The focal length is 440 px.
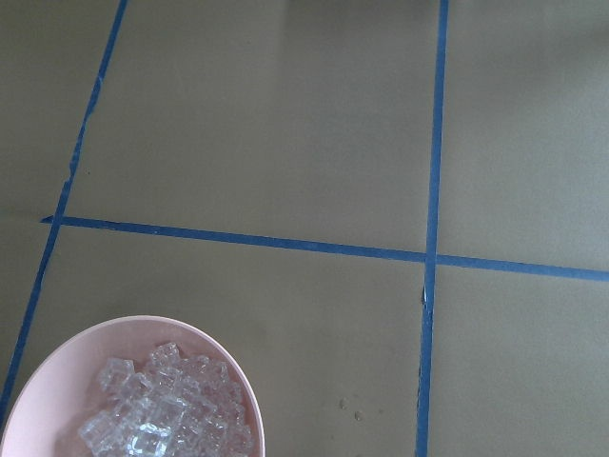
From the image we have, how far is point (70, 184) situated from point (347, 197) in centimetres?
31.1

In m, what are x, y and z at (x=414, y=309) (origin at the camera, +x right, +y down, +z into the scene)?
(0.107, 0.082, 0.433)

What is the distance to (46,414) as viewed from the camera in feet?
1.19

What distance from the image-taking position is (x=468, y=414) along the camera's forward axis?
0.40 meters

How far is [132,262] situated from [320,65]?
1.009 ft

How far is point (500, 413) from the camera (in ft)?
1.32

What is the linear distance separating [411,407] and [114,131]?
17.16 inches

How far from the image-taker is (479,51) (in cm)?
51.0

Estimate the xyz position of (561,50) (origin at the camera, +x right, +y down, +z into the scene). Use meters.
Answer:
(0.294, -0.202, 0.504)

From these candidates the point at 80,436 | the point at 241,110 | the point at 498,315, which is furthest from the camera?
the point at 241,110

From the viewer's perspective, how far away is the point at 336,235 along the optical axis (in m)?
0.46

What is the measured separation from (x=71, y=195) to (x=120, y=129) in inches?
3.68

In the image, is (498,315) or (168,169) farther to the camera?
(168,169)

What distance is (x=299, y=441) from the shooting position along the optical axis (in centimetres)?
40.6

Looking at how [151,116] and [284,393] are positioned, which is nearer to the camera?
[284,393]

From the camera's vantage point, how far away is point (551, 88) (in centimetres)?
49.1

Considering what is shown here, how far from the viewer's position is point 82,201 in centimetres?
48.8
